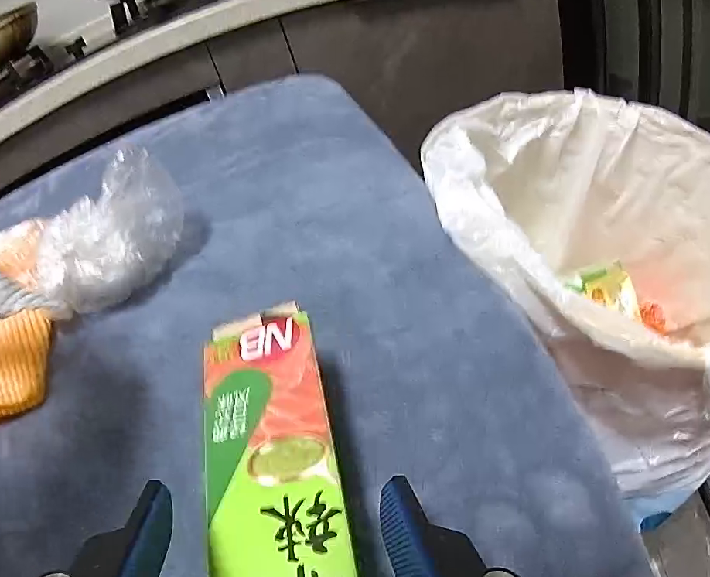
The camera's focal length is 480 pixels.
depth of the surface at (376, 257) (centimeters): 22
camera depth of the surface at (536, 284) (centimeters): 19
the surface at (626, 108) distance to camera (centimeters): 32
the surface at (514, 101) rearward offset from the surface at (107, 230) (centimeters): 11
